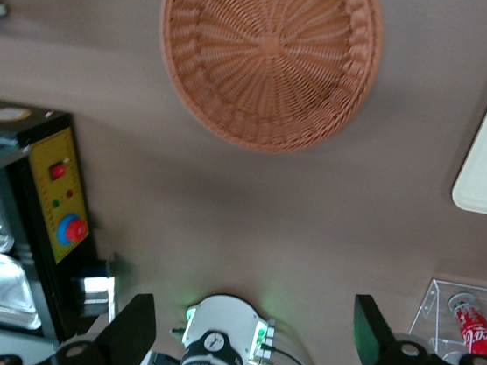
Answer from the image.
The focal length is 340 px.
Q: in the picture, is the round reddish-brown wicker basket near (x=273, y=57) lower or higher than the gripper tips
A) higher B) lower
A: A
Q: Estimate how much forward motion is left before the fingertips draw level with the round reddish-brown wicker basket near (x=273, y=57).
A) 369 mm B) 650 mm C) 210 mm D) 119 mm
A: A
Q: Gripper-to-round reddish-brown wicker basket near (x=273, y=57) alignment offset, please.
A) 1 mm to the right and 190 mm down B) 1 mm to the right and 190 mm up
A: B
